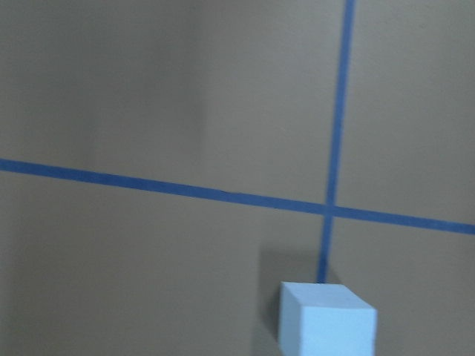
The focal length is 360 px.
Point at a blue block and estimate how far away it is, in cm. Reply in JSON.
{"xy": [325, 319], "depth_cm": 26.9}
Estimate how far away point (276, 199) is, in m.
0.33
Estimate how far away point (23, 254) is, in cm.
30.7
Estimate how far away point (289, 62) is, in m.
0.33
